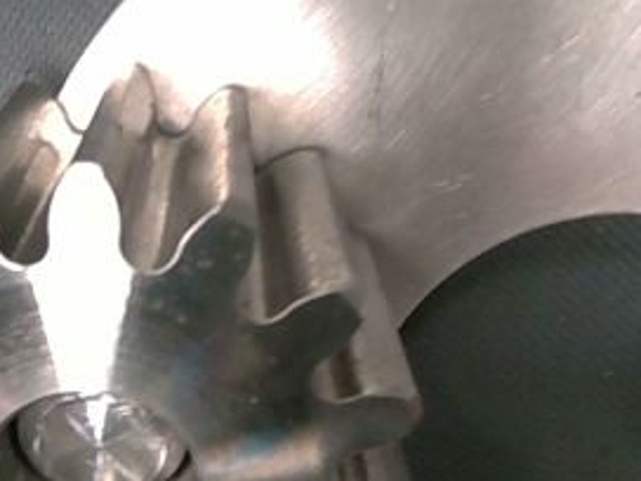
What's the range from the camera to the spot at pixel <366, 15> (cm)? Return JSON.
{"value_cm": 8.6}

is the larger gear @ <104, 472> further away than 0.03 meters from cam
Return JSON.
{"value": true}

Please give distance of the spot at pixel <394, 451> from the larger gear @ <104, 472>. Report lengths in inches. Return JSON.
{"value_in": 1.0}

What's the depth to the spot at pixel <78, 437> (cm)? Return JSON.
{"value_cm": 7.4}

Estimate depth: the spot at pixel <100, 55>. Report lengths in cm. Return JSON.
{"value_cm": 8.6}

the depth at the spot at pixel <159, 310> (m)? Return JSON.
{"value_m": 0.064}

